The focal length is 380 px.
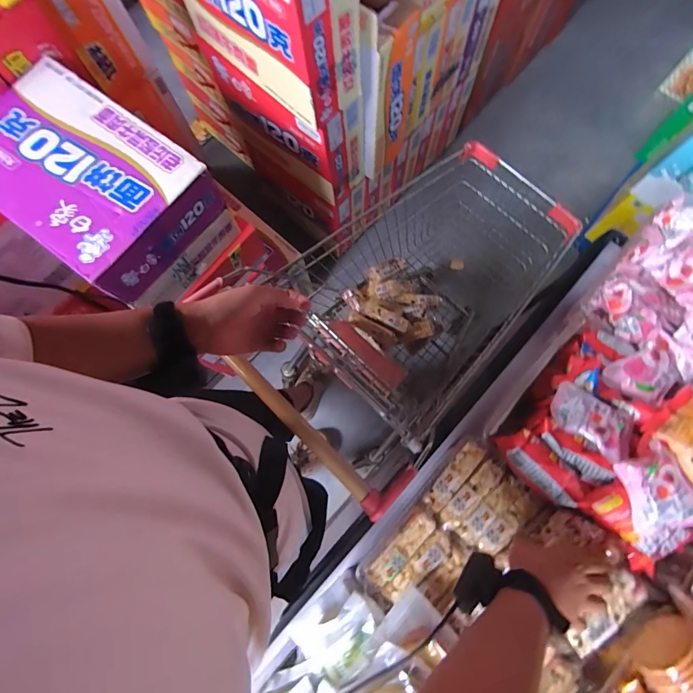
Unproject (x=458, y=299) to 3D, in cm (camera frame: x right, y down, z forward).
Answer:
(43.7, -18.5, 149.7)

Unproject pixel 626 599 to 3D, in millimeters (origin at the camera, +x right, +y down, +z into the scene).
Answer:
(379, 342, 518)

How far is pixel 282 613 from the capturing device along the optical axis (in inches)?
27.44

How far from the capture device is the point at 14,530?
0.180 metres

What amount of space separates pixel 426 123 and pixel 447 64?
8.24 inches

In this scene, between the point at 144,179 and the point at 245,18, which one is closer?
the point at 144,179

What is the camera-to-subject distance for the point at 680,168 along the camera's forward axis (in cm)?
115.3

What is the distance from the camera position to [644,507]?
48.7 centimetres

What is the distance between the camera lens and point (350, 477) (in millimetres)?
557

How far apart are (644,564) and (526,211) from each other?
794 mm

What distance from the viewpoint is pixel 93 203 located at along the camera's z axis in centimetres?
70.9

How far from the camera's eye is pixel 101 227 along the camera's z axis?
2.253ft

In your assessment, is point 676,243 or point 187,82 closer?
point 676,243

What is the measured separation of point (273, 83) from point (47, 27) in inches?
18.23

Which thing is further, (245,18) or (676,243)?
(245,18)

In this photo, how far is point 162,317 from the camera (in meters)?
0.421

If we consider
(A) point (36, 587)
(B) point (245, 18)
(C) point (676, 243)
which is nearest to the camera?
(A) point (36, 587)

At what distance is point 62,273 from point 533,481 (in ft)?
4.669

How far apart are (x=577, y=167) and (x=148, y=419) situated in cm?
242.1

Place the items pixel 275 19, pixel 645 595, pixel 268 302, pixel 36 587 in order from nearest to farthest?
1. pixel 36 587
2. pixel 268 302
3. pixel 645 595
4. pixel 275 19

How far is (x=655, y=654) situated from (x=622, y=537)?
0.413ft

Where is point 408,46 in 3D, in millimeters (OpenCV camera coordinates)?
(161, -786, 1002)

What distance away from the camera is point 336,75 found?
2.797 feet
